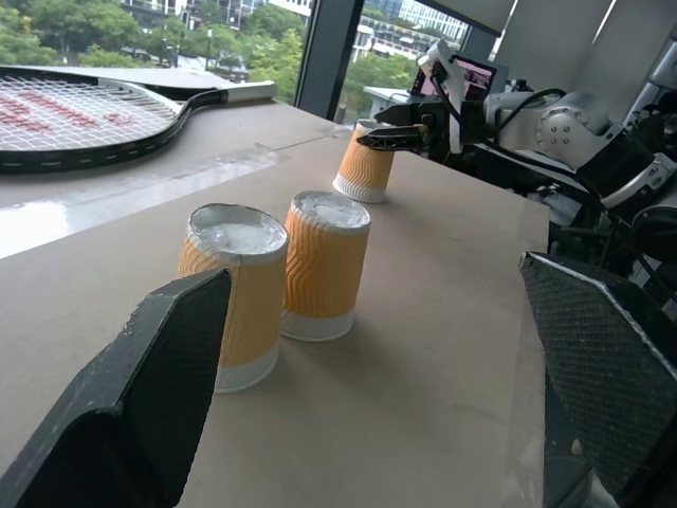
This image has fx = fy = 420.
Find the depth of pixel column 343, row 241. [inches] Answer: 10.3 inches.
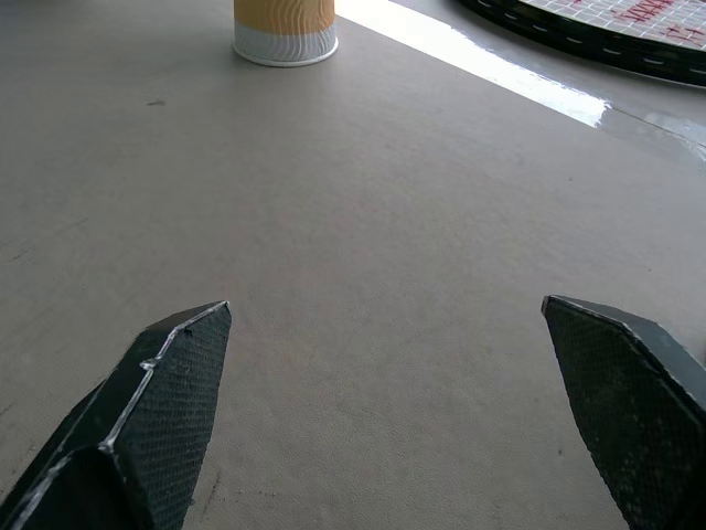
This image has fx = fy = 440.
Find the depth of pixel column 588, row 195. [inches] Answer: 7.7 inches.
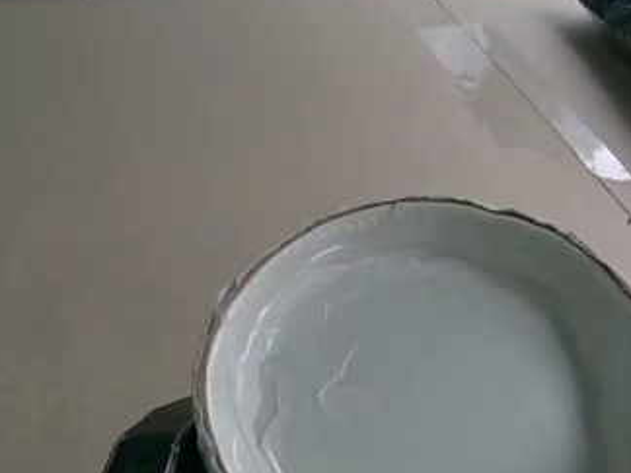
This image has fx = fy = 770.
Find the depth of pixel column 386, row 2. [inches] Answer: 22.2 inches.
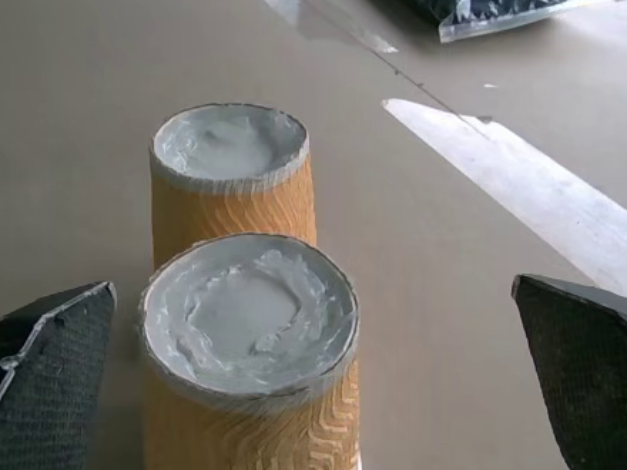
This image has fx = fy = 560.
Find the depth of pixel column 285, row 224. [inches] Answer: 7.2 inches.
